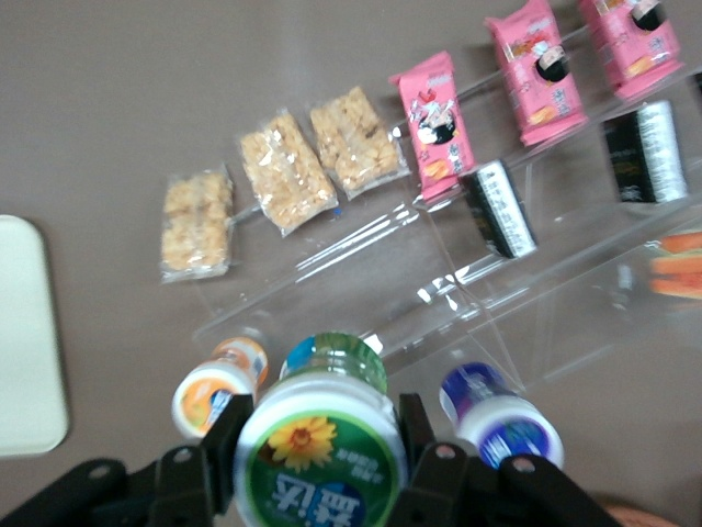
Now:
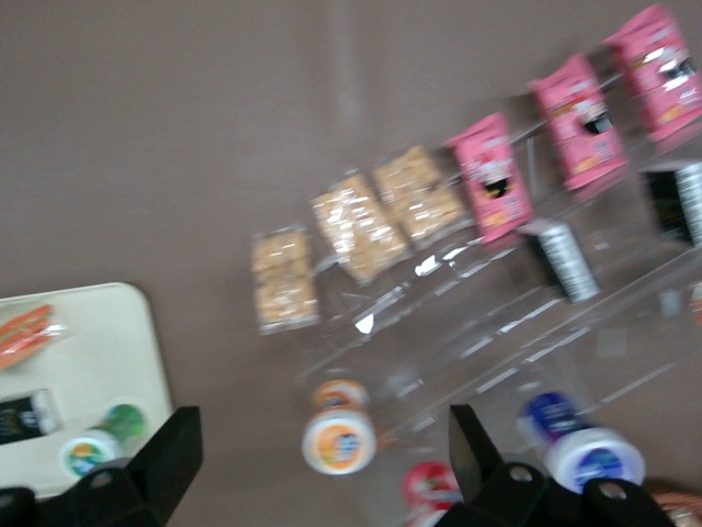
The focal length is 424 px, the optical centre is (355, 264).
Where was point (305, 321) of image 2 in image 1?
[213, 271]
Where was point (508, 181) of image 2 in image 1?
[451, 127]
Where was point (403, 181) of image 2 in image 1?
[337, 123]
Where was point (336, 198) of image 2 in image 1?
[262, 138]
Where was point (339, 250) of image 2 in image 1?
[261, 196]
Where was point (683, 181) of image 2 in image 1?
[647, 123]
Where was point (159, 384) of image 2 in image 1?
[50, 339]
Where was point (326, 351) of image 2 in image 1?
[243, 316]
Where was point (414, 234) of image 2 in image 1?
[344, 181]
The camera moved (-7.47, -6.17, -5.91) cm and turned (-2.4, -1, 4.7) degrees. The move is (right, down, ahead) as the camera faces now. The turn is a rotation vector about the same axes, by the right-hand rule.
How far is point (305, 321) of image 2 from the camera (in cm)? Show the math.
In image 1: (213, 271)
Lens distortion: small
With the camera's turn undone = (213, 271) rotated by (2.4, 1, -4.7) degrees = (222, 265)
Parallax in x = 222 - 305 = -83 px
Pixels from centre = 222 - 355 = -133 px
Depth = (focal length * move right - pixels from centre * move ahead) / parallax = (424 * (-7.47) - (-133) * (-5.91)) / (-83) = (-3167.28 - 786.03) / (-83) = -3953.31 / (-83) = 47.6 cm
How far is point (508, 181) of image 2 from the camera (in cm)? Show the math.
In image 1: (451, 127)
Lens distortion: small
With the camera's turn undone = (451, 127) rotated by (2.4, 1, -4.7) degrees = (448, 99)
Parallax in y = 99 - 181 = -82 px
Pixels from centre = 99 - 264 = -165 px
Depth = (focal length * move down - pixels from centre * move ahead) / parallax = (424 * (-6.17) - (-165) * (-5.91)) / (-82) = (-2616.08 - 975.15) / (-82) = -3591.23 / (-82) = 43.8 cm
